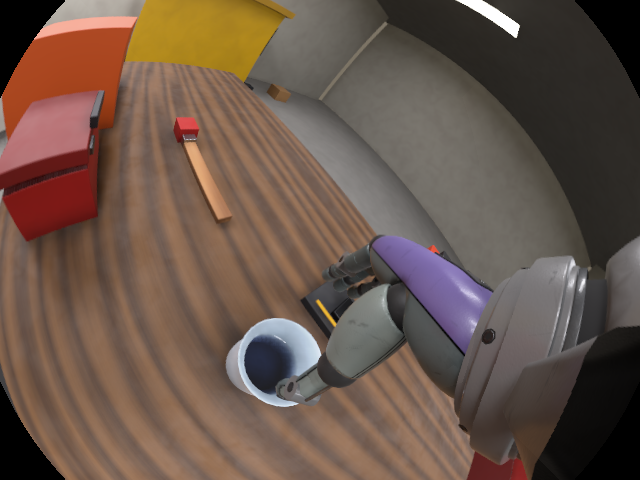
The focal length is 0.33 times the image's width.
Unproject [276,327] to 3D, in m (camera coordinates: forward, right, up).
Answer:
(0.194, -0.043, -0.087)

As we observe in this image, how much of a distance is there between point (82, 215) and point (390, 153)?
5.833m

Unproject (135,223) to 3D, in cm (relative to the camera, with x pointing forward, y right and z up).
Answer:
(21.9, -26.3, 2.4)

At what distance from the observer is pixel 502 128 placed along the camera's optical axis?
10.202 feet

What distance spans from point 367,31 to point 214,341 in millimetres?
6736

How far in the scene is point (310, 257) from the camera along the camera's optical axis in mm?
394

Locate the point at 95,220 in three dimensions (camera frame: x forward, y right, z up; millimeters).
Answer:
(174, -316, 27)

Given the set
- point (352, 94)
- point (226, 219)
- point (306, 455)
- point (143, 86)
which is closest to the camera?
point (306, 455)

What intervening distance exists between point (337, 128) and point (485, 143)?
361.5 cm

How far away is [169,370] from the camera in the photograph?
0.160 m

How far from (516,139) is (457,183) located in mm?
2020

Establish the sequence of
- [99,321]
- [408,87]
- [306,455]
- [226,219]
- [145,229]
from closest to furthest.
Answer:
[99,321], [306,455], [145,229], [226,219], [408,87]

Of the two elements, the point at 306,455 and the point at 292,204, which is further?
the point at 292,204

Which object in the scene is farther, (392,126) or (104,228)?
(392,126)

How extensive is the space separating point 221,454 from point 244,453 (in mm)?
28

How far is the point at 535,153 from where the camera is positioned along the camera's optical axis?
273.8 centimetres

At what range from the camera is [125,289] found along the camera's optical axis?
172 millimetres

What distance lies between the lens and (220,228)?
310mm

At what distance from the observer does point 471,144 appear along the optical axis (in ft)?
12.270

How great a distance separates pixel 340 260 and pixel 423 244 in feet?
11.845

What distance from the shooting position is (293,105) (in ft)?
12.102

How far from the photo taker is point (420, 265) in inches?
3.05

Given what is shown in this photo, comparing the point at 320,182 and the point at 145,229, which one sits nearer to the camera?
the point at 145,229
